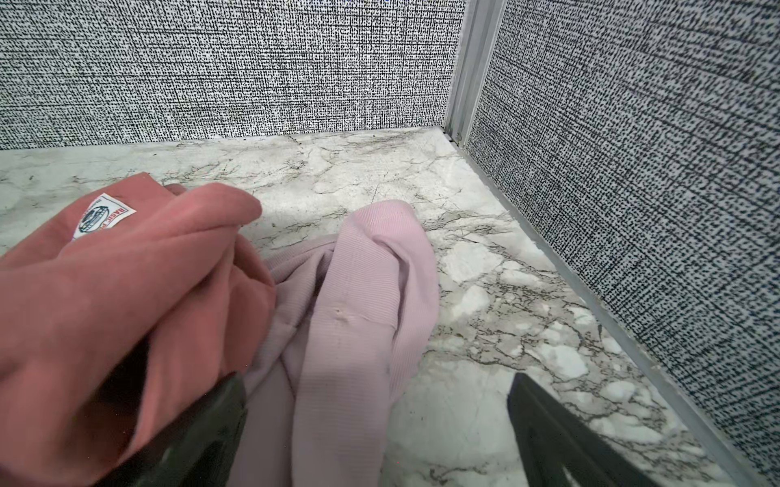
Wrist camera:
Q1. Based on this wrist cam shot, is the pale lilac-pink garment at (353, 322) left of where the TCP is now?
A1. yep

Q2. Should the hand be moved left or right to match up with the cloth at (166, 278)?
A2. Left, that's it.

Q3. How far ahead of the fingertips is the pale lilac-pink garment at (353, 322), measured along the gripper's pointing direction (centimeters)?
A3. 5.4 centimeters more.

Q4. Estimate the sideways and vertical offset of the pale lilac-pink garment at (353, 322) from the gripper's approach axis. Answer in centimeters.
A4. It's 1.3 centimeters to the left and 2.2 centimeters down in the gripper's frame.

